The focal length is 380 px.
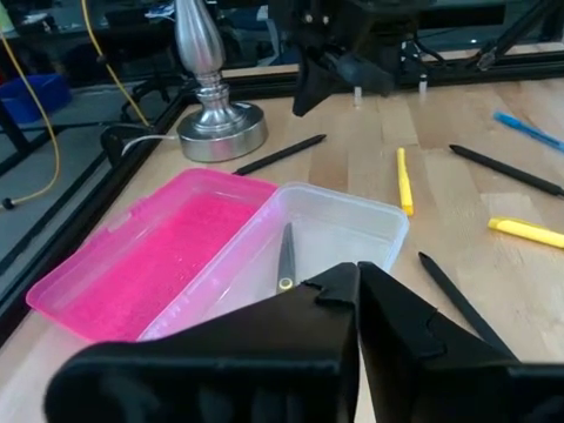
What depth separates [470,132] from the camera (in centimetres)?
49.9

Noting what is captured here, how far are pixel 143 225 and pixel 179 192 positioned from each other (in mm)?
57

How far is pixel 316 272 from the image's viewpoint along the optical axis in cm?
33.9

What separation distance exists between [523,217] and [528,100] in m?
0.290

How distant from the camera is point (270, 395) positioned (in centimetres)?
3.5

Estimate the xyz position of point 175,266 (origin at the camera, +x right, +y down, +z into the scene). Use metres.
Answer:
(-0.101, 0.053, 0.372)

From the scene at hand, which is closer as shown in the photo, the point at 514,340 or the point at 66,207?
the point at 514,340

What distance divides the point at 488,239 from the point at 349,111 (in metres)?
0.330

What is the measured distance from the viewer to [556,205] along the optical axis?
36.3 centimetres

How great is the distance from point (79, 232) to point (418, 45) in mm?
597

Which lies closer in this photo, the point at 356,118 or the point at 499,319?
the point at 499,319

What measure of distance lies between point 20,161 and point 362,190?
306.5cm

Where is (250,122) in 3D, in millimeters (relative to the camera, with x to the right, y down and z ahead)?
(-43, -124, 538)

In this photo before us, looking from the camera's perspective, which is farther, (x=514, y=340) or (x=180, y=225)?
(x=180, y=225)

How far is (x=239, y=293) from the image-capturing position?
33.0 cm

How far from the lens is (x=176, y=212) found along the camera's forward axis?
43.9 cm

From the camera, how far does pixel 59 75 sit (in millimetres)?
3474

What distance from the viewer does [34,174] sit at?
2597mm

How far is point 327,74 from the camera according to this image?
415mm

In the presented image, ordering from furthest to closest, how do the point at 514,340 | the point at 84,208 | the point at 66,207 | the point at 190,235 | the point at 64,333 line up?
the point at 66,207, the point at 84,208, the point at 190,235, the point at 64,333, the point at 514,340

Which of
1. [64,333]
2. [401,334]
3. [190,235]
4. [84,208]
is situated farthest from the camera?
[84,208]

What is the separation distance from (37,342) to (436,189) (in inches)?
16.01

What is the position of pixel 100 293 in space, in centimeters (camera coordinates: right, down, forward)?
(-16.6, 7.5, 35.9)
